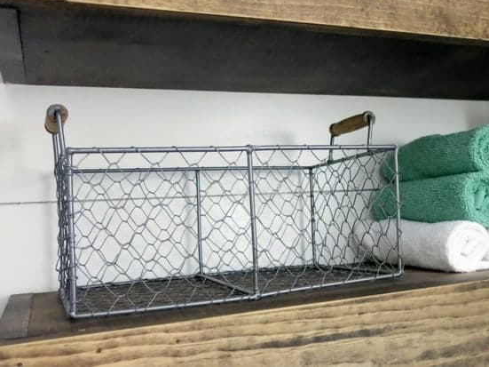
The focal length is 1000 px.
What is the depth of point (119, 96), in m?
1.284
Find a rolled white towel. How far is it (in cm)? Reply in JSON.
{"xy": [428, 244], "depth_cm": 121.9}
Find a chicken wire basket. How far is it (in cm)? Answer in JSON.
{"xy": [216, 219], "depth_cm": 132.2}
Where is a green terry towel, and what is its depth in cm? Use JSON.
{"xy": [445, 199], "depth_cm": 124.7}
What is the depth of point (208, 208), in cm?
131.9
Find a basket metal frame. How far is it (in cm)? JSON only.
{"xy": [250, 171], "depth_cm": 106.4}
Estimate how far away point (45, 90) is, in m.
1.248
